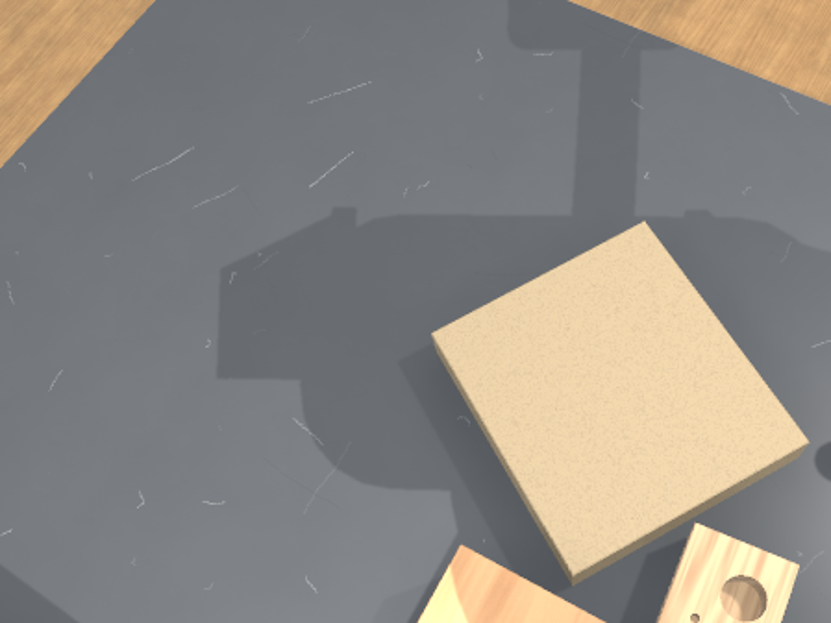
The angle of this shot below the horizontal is 62°.
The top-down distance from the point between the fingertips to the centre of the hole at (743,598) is 126 mm.
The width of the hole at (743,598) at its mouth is 22 mm.
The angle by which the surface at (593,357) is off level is 0°.
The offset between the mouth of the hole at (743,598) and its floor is 16 mm.
